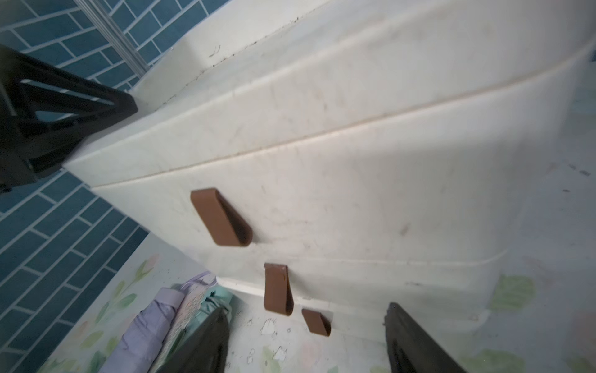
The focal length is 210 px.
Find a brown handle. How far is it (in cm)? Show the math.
Position in the image: (230, 232)
Endpoints: (194, 190), (242, 246)
Apparent size = √((242 - 194)² + (246 - 190)²) = 74 px
Real size ≈ 3.7 cm
Depth = focal length × real size / apparent size = 210 × 3.7 / 74 = 10.5 cm
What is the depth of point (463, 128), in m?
0.05
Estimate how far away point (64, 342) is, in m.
0.44
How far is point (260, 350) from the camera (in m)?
0.26
